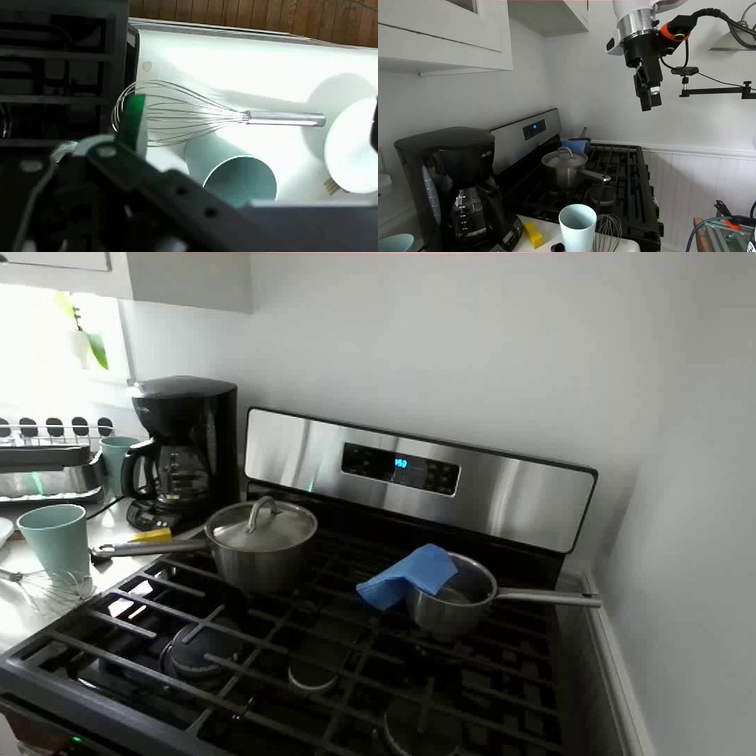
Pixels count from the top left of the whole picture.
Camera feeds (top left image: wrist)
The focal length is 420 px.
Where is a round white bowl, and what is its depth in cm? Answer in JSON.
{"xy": [352, 150], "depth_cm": 58.6}
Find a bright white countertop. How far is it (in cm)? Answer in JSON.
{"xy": [201, 56], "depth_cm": 53.6}
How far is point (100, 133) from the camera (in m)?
0.489
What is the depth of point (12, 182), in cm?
10.2
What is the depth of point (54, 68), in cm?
50.0
